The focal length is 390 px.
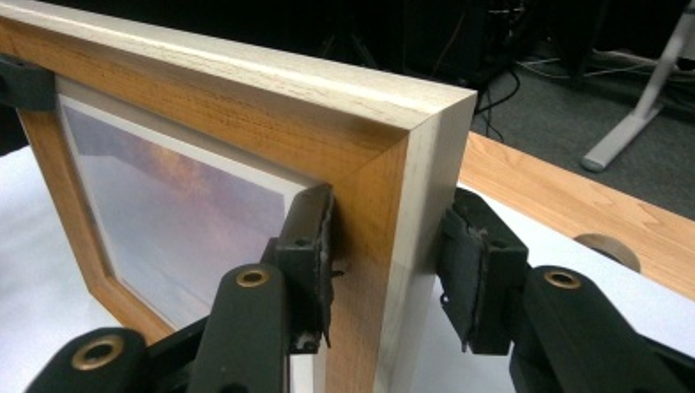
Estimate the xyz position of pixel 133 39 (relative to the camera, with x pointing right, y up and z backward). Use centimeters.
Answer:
(-6.6, 4.8, -11.8)

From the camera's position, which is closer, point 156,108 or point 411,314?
point 411,314

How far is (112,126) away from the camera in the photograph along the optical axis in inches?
6.96

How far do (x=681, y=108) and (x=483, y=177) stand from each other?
1.56 m

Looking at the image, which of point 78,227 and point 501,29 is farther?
point 501,29

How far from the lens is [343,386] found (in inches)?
4.46

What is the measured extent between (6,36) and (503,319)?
26.2 centimetres

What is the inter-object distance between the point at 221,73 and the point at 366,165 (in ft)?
0.15

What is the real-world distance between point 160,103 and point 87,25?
0.135 feet

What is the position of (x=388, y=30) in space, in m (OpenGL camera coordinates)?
(0.154, 0.625, -1.454)

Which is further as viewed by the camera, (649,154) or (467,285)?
(649,154)

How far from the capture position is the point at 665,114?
143.4 cm

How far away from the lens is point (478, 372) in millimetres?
228

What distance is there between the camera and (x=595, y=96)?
1559 mm

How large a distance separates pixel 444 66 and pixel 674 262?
137.2 cm

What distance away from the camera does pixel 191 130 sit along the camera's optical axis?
132 mm

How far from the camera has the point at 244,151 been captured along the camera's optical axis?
4.41 inches

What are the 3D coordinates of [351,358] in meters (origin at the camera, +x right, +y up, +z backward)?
(0.001, -0.044, -0.104)

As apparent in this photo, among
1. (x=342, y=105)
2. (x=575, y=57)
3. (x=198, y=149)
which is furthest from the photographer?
(x=575, y=57)

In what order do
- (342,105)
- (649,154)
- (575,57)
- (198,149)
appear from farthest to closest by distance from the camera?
(575,57)
(649,154)
(198,149)
(342,105)

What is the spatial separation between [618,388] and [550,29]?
2.08 meters

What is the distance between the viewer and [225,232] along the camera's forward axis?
15.0cm

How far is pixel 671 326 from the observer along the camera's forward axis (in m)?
0.24
